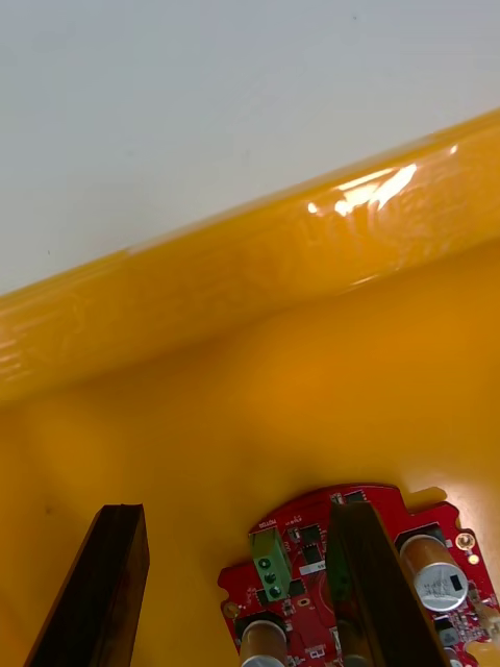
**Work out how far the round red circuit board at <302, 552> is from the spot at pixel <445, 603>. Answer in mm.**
44 millimeters

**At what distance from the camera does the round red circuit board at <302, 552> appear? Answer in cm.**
13.9 centimeters

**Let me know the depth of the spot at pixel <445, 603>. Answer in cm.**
12.1 centimeters

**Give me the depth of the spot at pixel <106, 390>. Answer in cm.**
13.4 centimeters

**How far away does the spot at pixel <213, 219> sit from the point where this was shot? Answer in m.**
0.122 meters

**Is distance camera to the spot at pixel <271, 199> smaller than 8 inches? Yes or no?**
yes

